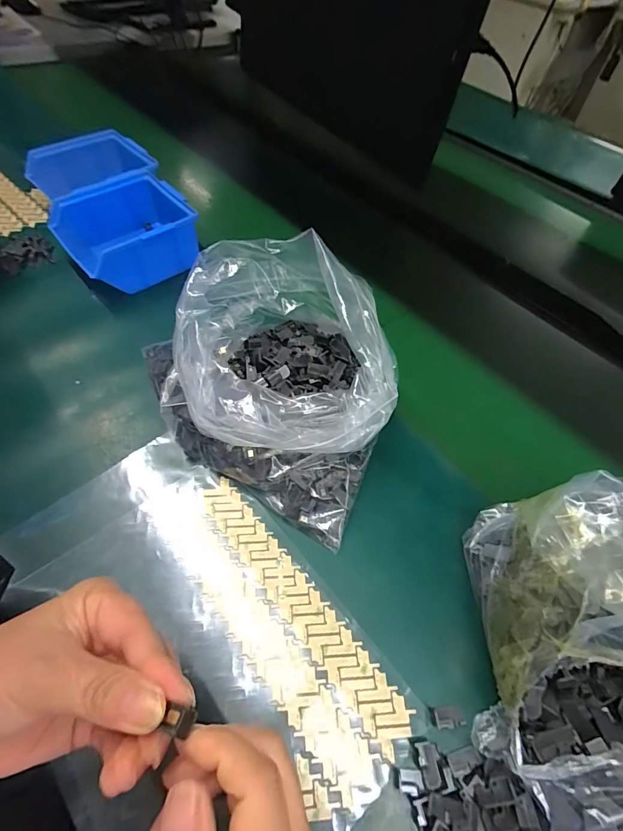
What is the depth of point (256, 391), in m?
0.284
